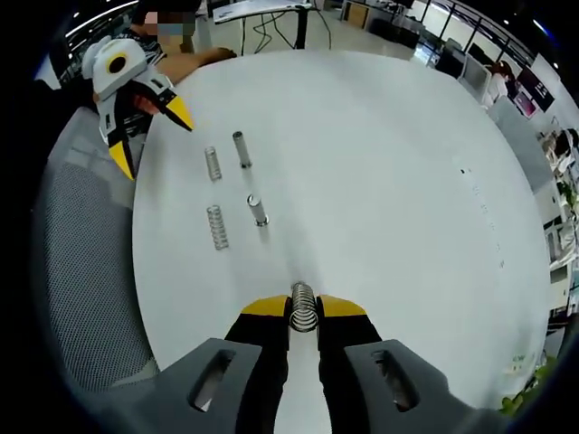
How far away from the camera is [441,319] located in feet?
0.58

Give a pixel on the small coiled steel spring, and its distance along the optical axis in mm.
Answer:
(302, 303), 112 mm

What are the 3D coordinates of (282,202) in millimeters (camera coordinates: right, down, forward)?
(-16, -15, 227)

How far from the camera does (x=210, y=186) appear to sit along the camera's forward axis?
232 millimetres

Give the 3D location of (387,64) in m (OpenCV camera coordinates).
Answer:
(0.288, -0.476, 0.415)

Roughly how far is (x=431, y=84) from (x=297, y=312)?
731 mm

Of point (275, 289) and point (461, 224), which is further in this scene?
point (461, 224)

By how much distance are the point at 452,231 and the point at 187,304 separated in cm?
37.7

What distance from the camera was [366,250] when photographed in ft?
0.69

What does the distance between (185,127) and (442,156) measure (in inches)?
16.60

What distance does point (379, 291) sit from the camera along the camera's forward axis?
0.19 meters

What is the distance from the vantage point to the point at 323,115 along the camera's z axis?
289mm

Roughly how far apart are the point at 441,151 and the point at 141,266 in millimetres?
541

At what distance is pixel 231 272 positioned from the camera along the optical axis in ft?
0.64

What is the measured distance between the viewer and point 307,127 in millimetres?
276

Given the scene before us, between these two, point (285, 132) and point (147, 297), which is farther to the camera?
point (285, 132)

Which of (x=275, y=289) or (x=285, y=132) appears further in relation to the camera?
(x=285, y=132)

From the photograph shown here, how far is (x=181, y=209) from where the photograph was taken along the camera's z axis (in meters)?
0.22
